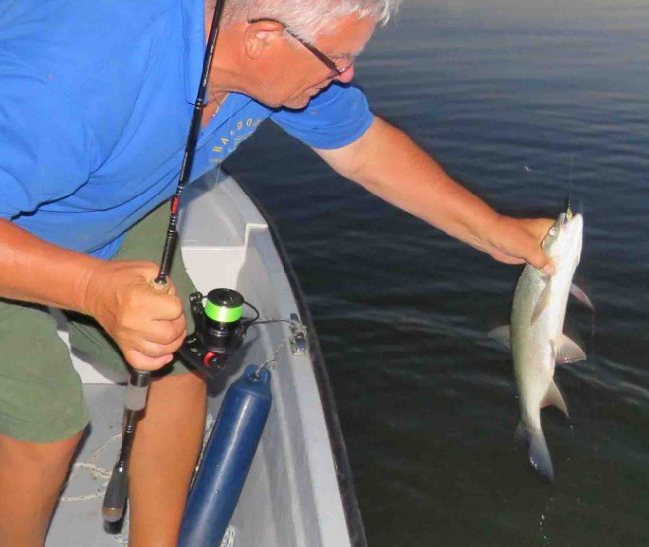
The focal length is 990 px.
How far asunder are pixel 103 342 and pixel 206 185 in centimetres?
177

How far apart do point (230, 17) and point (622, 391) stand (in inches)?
168

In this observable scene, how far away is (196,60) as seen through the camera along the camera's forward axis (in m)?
2.10

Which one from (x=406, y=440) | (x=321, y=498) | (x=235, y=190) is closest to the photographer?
(x=321, y=498)

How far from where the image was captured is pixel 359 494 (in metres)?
5.01

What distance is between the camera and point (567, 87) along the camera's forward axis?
11.1m

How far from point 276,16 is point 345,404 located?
13.0ft

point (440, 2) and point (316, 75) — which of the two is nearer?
point (316, 75)

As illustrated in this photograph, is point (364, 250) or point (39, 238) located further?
point (364, 250)

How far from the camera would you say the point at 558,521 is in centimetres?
478

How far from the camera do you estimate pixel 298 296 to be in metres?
3.56

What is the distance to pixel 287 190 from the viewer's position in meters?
8.62

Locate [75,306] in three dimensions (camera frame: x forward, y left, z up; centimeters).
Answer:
(193, 49, -6)

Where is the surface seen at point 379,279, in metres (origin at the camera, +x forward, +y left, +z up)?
(7.02, -0.39, -0.04)

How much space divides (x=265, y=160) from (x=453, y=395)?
164 inches

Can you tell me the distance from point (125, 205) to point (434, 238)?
5.33m

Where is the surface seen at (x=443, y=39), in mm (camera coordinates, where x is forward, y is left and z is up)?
(12913, -1554, 3077)

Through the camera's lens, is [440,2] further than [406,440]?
Yes

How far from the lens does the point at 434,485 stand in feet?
16.6

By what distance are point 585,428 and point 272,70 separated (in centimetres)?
383

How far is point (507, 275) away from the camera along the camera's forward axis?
7039mm

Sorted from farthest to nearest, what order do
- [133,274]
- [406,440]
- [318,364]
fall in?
[406,440] → [318,364] → [133,274]

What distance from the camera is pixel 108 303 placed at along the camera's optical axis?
1891 mm
